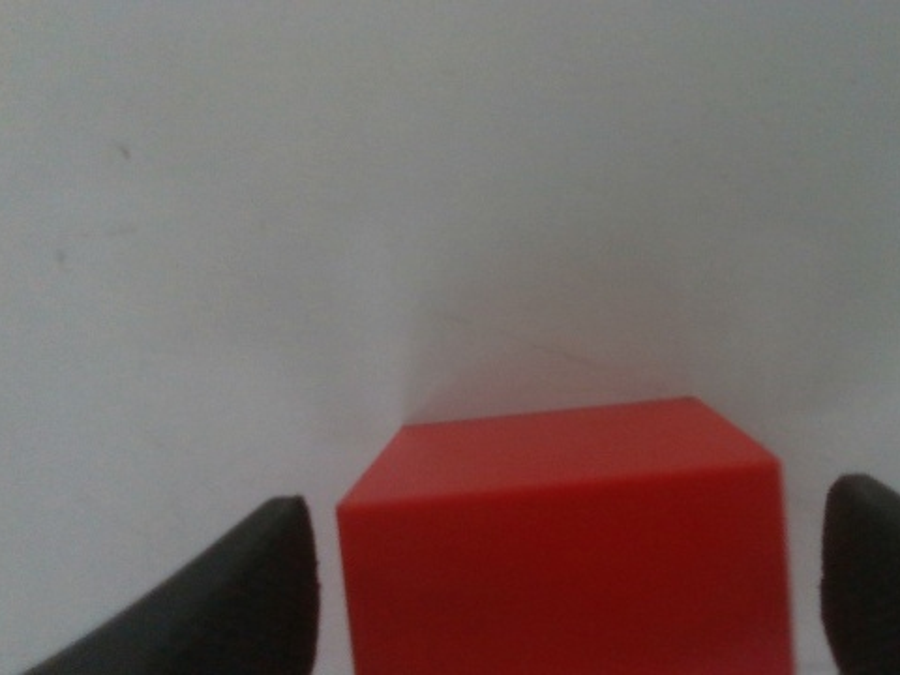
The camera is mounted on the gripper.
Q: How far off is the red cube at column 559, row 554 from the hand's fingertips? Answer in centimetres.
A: 1.7 centimetres
